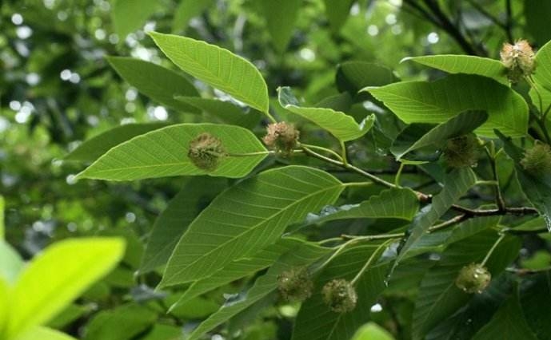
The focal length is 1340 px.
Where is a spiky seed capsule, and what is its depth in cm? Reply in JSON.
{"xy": [518, 60], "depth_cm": 67.2}
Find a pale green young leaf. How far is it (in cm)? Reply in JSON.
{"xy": [174, 154], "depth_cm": 69.6}
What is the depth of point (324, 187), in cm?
73.2
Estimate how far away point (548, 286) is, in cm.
77.0
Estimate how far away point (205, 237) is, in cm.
72.0
